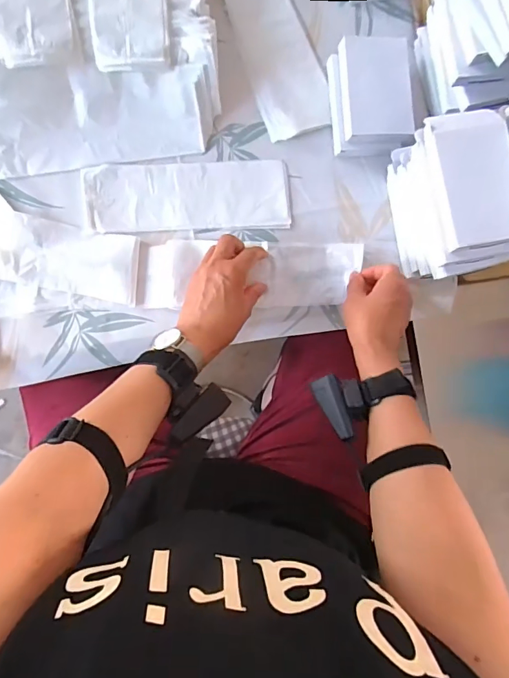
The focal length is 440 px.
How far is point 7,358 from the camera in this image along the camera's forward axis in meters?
0.52

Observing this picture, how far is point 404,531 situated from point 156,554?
0.685 ft

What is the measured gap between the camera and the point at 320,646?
0.23 m

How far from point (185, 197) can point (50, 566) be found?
1.387 ft

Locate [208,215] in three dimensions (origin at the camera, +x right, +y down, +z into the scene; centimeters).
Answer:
(-5.8, -15.7, 55.4)

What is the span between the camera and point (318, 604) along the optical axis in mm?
257

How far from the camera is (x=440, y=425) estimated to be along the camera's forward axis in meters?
0.81

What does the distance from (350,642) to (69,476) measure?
0.719 feet

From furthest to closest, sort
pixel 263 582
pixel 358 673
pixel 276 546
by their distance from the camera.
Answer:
1. pixel 276 546
2. pixel 263 582
3. pixel 358 673

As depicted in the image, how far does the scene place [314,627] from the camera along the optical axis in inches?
9.38

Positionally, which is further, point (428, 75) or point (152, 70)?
point (428, 75)

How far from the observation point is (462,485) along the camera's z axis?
769 mm

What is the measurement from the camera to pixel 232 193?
56.2 cm

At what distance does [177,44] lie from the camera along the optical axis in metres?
0.49

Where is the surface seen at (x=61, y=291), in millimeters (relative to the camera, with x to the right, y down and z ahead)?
(-235, -58, 529)

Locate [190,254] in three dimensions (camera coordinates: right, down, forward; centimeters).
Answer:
(-8.1, -10.7, 54.9)

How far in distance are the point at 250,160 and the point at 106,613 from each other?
0.51m

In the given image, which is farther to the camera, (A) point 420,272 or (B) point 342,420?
(A) point 420,272

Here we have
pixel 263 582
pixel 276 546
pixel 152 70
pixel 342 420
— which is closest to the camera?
pixel 263 582

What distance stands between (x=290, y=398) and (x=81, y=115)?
44.2 cm

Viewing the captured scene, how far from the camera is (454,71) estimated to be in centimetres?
53.5

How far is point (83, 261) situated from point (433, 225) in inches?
16.41

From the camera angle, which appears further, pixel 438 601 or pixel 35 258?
pixel 35 258
